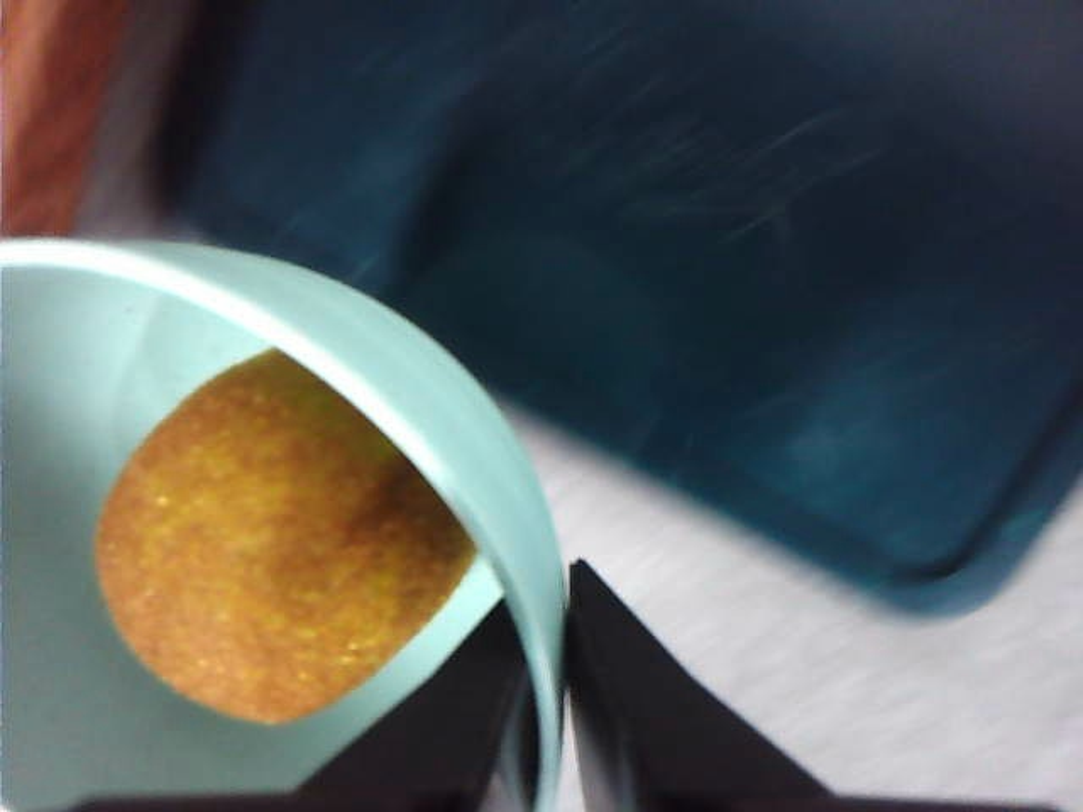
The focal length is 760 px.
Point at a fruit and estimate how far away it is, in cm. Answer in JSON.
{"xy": [276, 548], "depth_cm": 10.9}
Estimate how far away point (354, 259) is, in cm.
22.0
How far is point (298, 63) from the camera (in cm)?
21.1
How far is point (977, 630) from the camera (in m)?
0.215
